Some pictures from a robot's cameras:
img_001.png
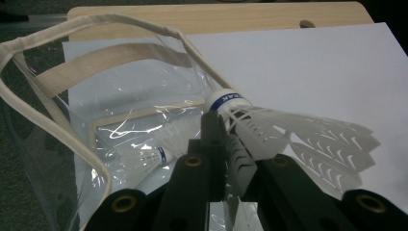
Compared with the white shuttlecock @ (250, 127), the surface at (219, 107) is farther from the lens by four centimetres.
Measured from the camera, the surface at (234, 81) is forty centimetres away.
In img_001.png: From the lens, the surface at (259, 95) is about forty-one centimetres away.
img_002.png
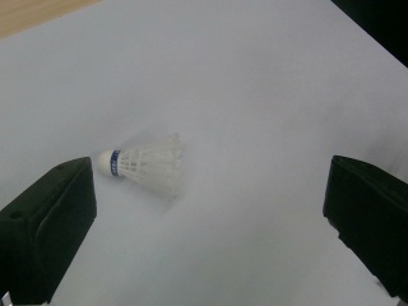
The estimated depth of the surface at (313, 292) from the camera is twenty-nine centimetres.
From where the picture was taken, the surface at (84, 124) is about twenty-nine centimetres away.
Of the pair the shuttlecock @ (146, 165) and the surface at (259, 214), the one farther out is the surface at (259, 214).
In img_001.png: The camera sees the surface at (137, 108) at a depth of thirty-four centimetres.
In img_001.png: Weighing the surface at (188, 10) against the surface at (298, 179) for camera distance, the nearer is the surface at (298, 179).
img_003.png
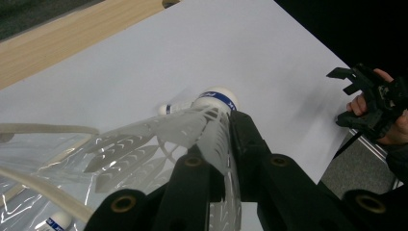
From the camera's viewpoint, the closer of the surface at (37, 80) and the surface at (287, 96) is the surface at (37, 80).
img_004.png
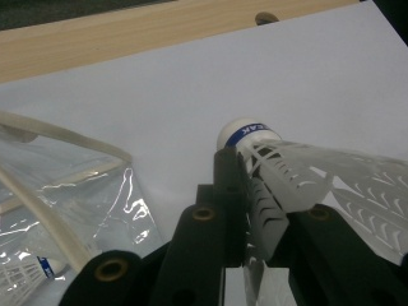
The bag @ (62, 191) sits thirty-two centimetres from the camera.
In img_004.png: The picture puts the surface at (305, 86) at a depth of forty-four centimetres.
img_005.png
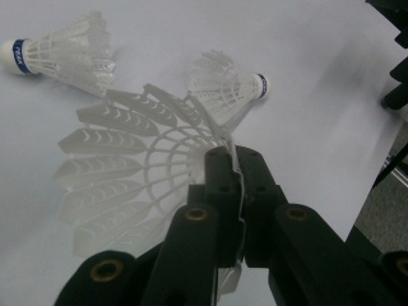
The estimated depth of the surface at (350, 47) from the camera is thirty-eight centimetres.
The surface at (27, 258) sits eighteen centimetres from the camera.
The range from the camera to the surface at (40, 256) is eighteen centimetres.
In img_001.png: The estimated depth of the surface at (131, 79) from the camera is thirty-six centimetres.
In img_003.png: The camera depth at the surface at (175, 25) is forty-seven centimetres.
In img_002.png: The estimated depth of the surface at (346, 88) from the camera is forty-two centimetres.
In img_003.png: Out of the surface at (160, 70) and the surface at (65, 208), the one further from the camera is the surface at (160, 70).
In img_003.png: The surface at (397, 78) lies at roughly thirty-five centimetres from the camera.
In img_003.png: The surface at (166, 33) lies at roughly forty-five centimetres from the camera.
